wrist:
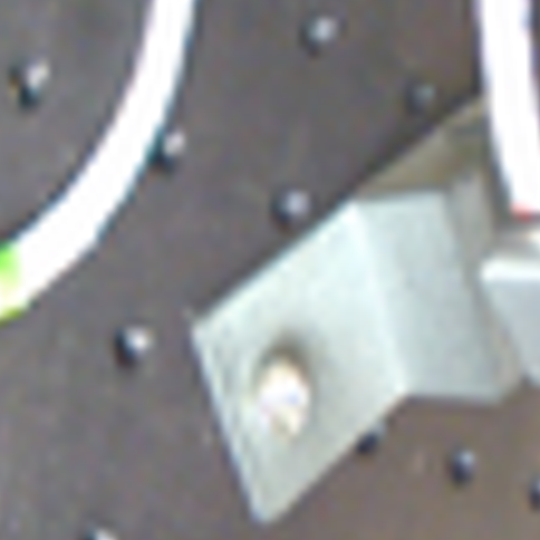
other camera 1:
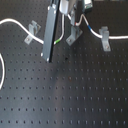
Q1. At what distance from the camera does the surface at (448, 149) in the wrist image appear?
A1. 186 millimetres

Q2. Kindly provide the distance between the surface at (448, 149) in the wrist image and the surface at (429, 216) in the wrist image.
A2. 25 millimetres

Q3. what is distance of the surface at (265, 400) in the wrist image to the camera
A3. 165 millimetres

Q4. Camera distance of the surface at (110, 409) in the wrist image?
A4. 158 millimetres

